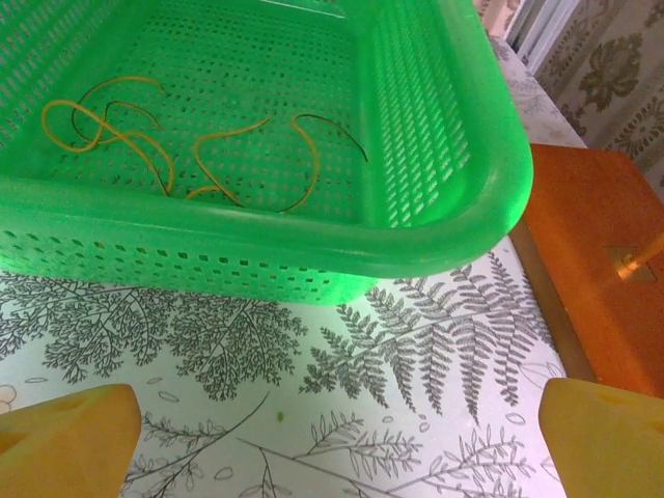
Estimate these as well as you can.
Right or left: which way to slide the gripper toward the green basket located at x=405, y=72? Right
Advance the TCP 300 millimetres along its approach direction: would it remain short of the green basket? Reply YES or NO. NO
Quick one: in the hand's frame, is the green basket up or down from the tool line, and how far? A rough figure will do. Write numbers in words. Up: sixty-five millimetres
